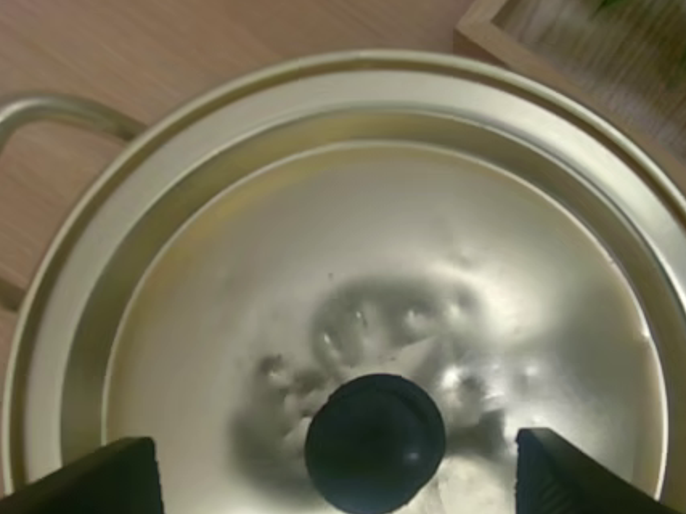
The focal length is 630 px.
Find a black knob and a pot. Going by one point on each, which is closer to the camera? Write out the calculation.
Black knob: at (375, 440), depth ≈ 11.3 cm
Pot: at (424, 219), depth ≈ 14.4 cm
Depths: 11.3 < 14.4
Answer: black knob
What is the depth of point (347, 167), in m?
0.15
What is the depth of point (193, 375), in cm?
14.4
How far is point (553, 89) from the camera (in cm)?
14.0
